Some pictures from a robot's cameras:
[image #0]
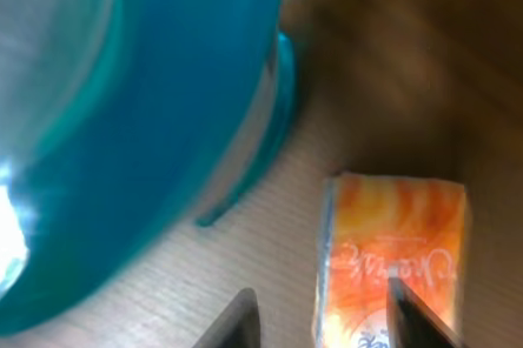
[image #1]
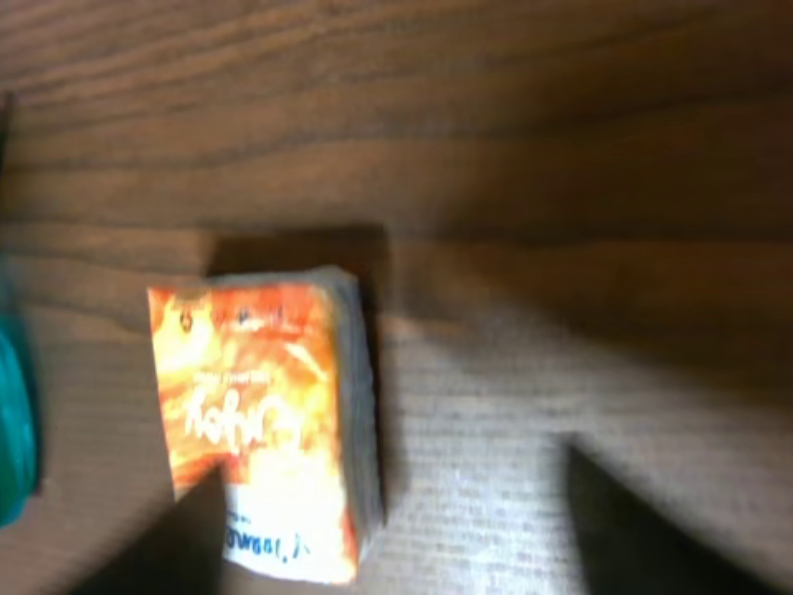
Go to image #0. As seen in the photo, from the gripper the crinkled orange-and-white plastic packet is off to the right.
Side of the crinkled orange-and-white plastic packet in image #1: left.
